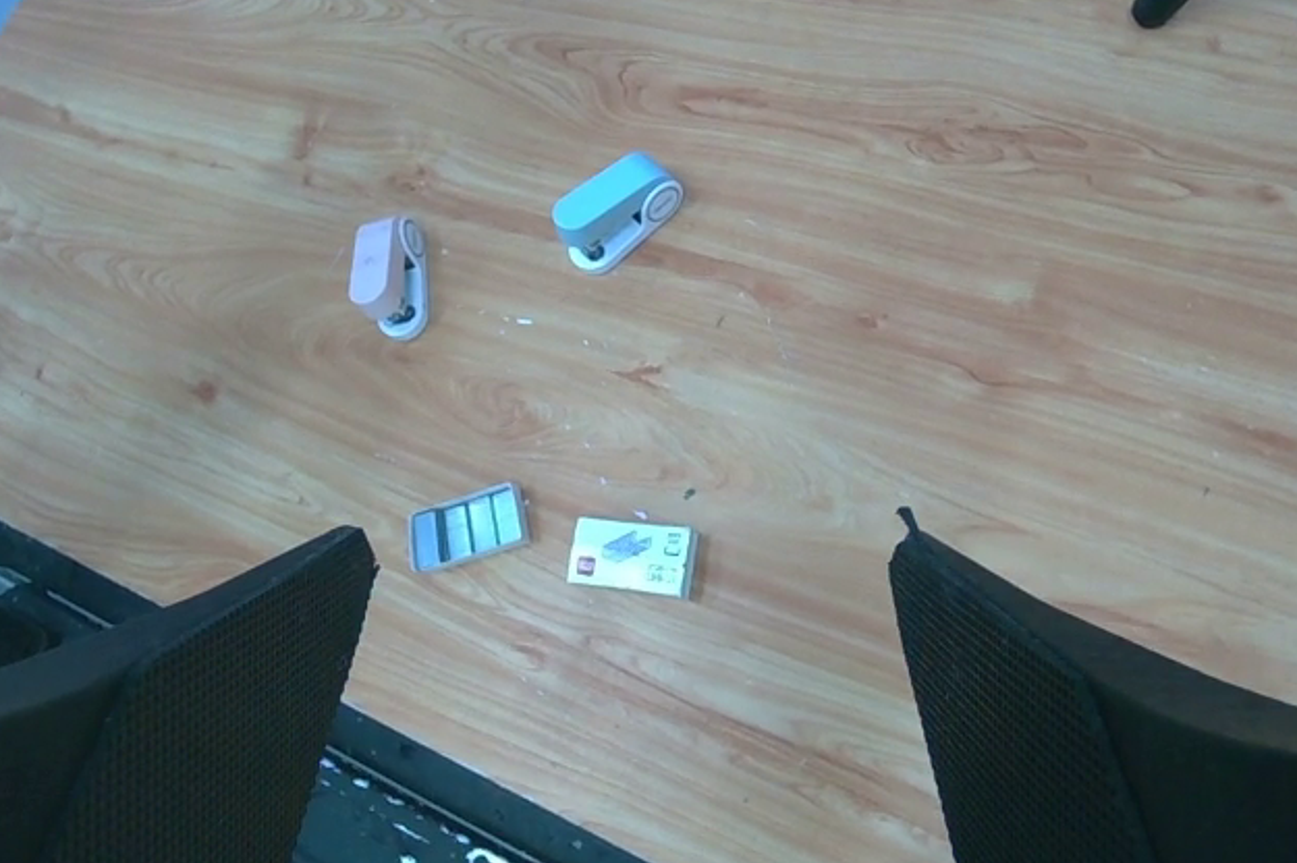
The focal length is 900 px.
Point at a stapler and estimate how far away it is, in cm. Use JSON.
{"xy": [617, 206], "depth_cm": 43.7}
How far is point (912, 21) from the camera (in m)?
0.467
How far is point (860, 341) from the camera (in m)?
0.423
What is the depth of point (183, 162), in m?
0.575
